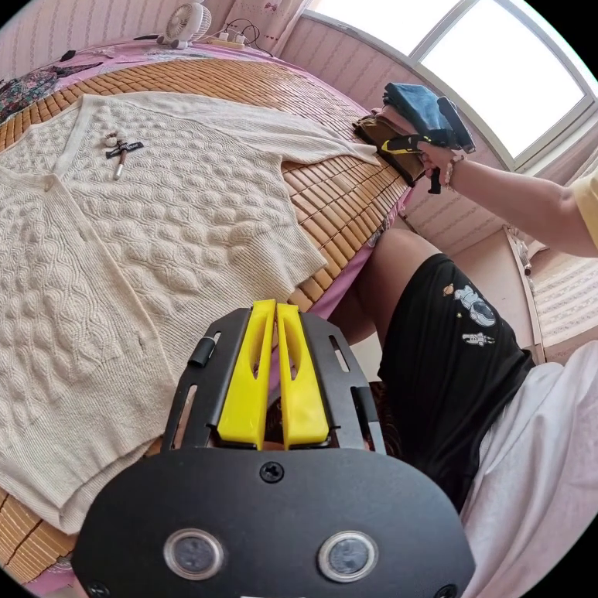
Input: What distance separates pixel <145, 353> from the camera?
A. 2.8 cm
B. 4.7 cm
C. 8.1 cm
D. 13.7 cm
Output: D. 13.7 cm
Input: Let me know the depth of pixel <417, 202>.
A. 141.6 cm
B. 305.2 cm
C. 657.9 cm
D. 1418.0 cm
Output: A. 141.6 cm
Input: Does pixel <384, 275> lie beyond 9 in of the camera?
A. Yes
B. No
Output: A. Yes
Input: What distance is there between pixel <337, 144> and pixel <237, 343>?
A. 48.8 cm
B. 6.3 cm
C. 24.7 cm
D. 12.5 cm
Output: A. 48.8 cm
